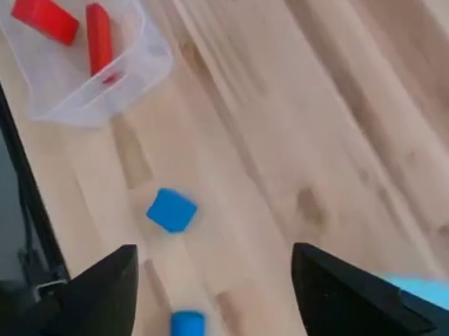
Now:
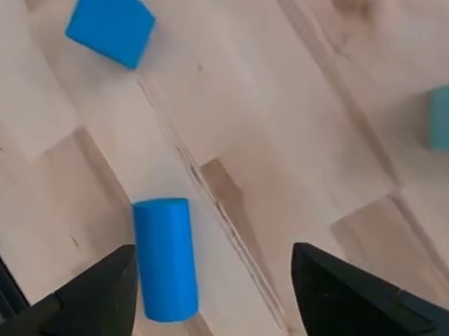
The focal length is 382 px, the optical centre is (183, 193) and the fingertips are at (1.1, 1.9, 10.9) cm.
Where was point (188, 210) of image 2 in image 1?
[204, 320]
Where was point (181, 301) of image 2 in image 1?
out of view
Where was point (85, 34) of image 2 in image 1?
[157, 216]
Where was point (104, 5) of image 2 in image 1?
[168, 202]
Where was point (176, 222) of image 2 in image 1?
[196, 326]
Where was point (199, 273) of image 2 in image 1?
out of view
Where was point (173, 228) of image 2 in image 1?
[194, 330]
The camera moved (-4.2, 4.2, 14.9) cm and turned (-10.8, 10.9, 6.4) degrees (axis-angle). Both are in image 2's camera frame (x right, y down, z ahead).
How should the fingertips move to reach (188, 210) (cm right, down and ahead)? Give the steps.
Same point in image 1: (204, 320)
Lens distortion: small
Without the rotation = (204, 320) rotated by (10.8, -10.9, -6.4) degrees = (141, 245)
Parallax in x = 141 - 188 = -47 px
Pixels from centre = 141 - 183 = -42 px
Depth = (focal length * move right - pixels from centre * move ahead) / parallax = (382 * (-4.2) - (-42) * 14.9) / (-47) = (-1604.4 - (-625.8)) / (-47) = -978.6 / (-47) = 20.8 cm
Right of the camera = (x - centre x) * depth / focal length = (188 - 183) * 20.8 / 382 = 0.3 cm
Down from the camera = (y - centre y) * depth / focal length = (210 - 193) * 20.8 / 382 = 0.9 cm
Offset = (right, down, depth) - fingertips = (0.3, 0.9, 20.8) - (1.1, 1.9, 10.9) = (-0.8, -1.0, 9.9) cm
Between the fingers? no
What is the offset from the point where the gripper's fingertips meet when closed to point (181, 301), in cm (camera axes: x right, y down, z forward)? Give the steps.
Same point in image 1: out of view, so can't triangulate
Depth by eye ≈ 20.0 cm
Right of the camera = (x - centre x) * depth / focal length = (181 - 183) * 20.0 / 382 = -0.1 cm
Down from the camera = (y - centre y) * depth / focal length = (301 - 193) * 20.0 / 382 = 5.7 cm
Offset = (right, down, depth) - fingertips = (-0.1, 5.7, 20.0) - (1.1, 1.9, 10.9) = (-1.2, 3.8, 9.1) cm
Between the fingers? no
